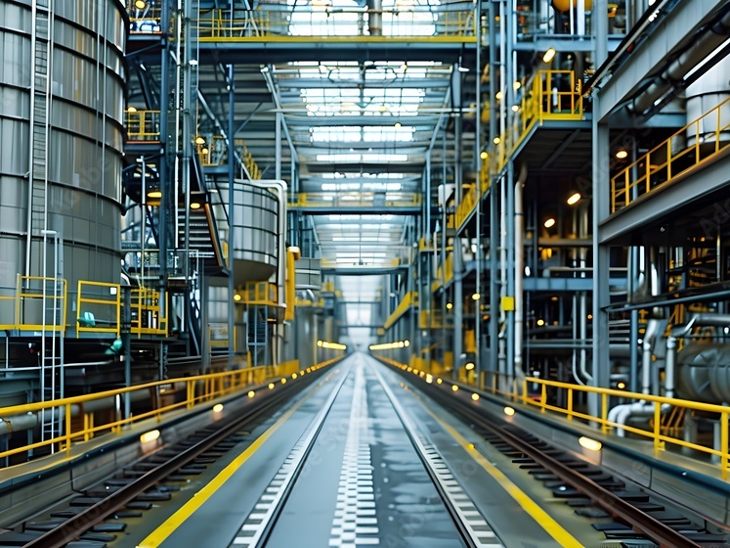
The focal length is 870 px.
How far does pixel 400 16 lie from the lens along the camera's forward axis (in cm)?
3656

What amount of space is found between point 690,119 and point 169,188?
1451 centimetres

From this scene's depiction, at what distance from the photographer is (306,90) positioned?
146ft

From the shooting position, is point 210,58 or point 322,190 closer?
point 210,58

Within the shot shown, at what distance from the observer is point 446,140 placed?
4950 cm

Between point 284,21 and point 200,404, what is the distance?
70.2ft

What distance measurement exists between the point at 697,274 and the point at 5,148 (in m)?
18.2

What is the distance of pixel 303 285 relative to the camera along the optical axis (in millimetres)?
53435

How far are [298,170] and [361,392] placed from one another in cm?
2438

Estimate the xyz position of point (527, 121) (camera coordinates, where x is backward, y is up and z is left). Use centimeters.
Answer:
(-2263, 395, -422)

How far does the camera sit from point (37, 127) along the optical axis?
1784 centimetres

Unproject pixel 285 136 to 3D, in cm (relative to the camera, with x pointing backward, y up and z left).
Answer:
(-5059, 799, 461)

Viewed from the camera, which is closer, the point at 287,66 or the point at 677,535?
the point at 677,535

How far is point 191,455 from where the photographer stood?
538 inches

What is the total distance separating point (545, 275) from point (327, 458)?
1756 centimetres

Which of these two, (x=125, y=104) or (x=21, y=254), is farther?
(x=125, y=104)

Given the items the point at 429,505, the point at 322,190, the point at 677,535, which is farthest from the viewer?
the point at 322,190

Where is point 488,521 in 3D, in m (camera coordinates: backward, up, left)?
(-8.96, -2.54, -1.27)

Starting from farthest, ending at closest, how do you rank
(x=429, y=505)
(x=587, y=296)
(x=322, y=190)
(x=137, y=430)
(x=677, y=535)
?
(x=322, y=190) → (x=587, y=296) → (x=137, y=430) → (x=429, y=505) → (x=677, y=535)

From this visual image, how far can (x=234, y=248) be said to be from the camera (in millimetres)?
34247

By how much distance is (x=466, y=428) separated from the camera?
1936 cm

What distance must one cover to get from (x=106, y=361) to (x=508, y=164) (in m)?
12.4

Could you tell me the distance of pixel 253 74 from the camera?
41653 mm
